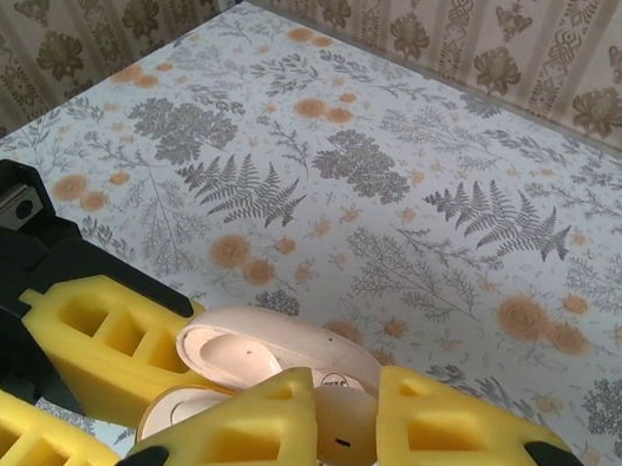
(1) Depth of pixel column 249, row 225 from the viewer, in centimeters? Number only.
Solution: 49.9
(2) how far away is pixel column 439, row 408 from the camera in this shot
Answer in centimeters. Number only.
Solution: 7.3
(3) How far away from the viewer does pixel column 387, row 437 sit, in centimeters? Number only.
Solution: 6.7
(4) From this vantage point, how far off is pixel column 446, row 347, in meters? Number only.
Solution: 0.407
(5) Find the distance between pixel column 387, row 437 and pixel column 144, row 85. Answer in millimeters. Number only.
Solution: 678
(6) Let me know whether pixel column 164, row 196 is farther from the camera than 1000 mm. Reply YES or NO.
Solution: NO.
